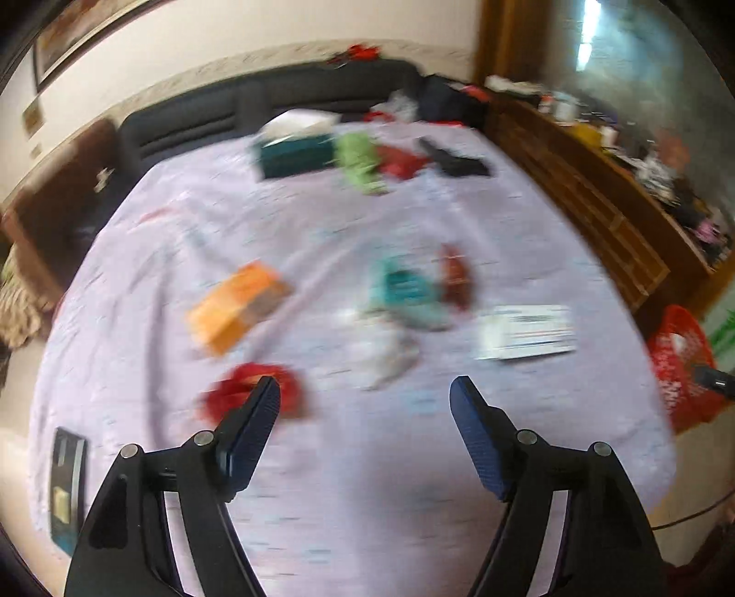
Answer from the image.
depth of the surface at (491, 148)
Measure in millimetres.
554mm from the camera.

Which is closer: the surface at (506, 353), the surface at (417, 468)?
The closer one is the surface at (417, 468).

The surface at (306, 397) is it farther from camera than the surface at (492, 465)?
yes

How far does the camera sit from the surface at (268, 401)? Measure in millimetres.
Looks like 96mm.

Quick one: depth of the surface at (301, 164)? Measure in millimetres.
Around 422mm.

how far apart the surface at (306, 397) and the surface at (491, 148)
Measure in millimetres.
I'd say 660mm.

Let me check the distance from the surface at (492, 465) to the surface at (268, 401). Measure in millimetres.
They're about 79mm apart.

